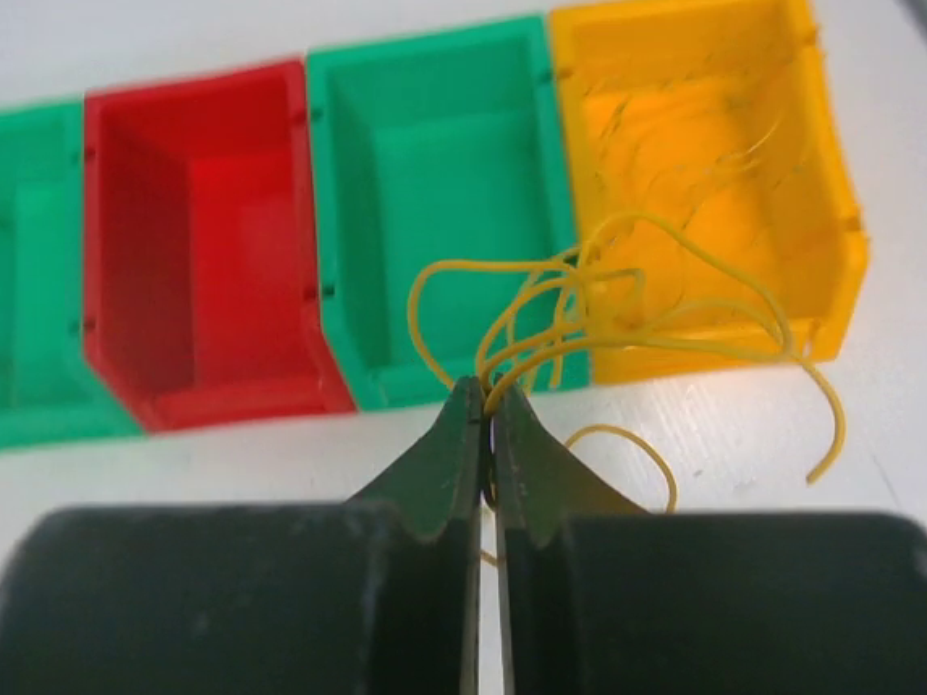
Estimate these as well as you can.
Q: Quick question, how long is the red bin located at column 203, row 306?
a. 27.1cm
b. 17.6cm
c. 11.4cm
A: b
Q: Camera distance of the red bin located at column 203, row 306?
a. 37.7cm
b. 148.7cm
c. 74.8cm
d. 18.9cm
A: a
